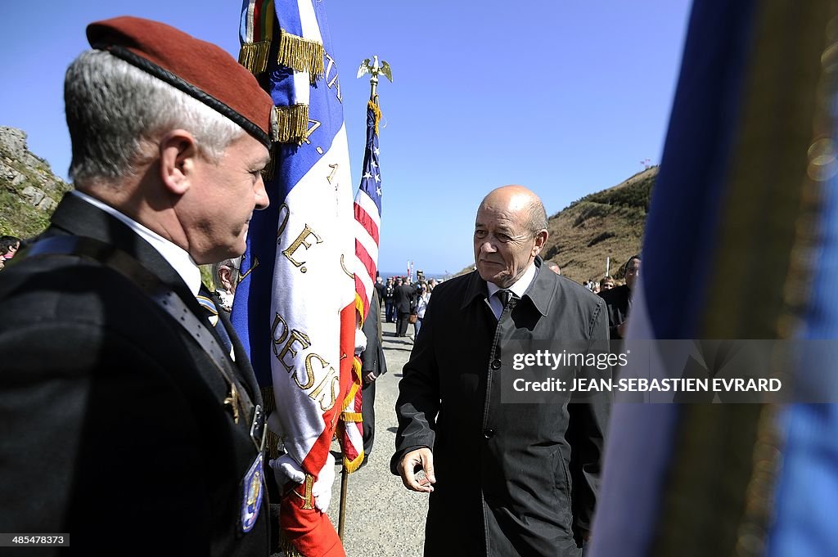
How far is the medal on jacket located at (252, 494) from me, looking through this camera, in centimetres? 62.1 centimetres.
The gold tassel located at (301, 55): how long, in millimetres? 108 millimetres.
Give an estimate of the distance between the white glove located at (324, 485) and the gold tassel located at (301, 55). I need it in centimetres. 80.1 centimetres.
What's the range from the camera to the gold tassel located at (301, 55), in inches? 41.6 inches.
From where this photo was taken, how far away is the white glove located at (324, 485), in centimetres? 101.4 centimetres.
